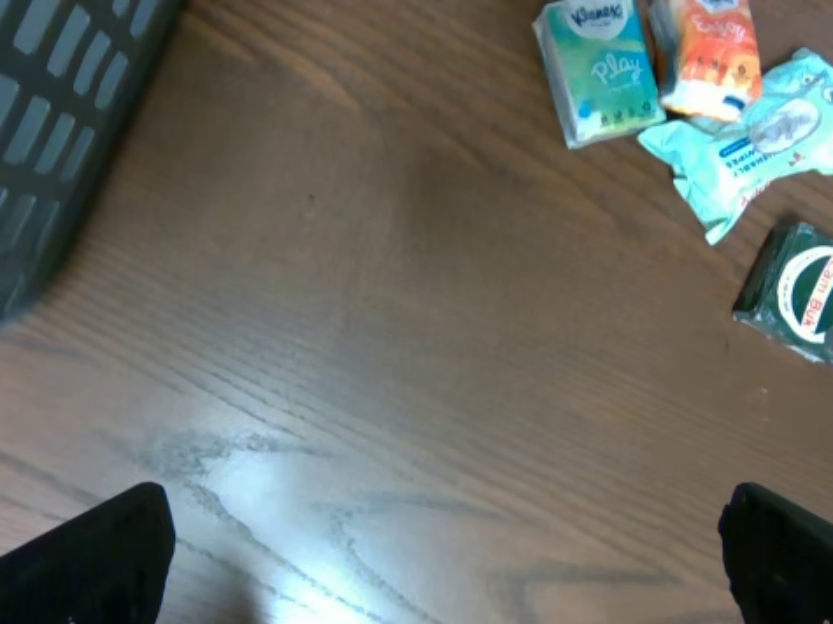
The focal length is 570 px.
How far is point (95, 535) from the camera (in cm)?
7.6
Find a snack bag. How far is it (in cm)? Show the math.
Pixel: (705, 35)
Edges: (662, 65), (757, 52)
Apparent size = √((757 - 662)² + (65 - 52)²) = 96 px
Physical size ≈ 4.7 cm
Depth = focal length × physical size / apparent size = 570 × 4.7 / 96 = 27.9 cm
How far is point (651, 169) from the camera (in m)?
0.34
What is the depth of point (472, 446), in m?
0.33
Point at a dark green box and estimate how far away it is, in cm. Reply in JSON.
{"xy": [807, 297], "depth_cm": 32.4}
